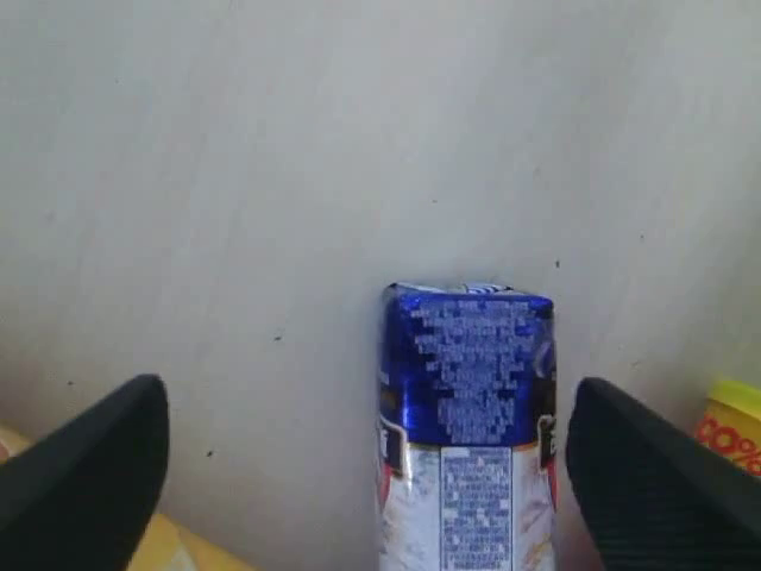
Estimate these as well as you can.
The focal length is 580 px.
Q: Please say if the blue-white carton near x=470, y=415 is on the left or right of the tool.
A: Right
Q: tcp to the blue-white carton near x=470, y=415 along the approach axis, how far
A: Roughly 1.6 centimeters
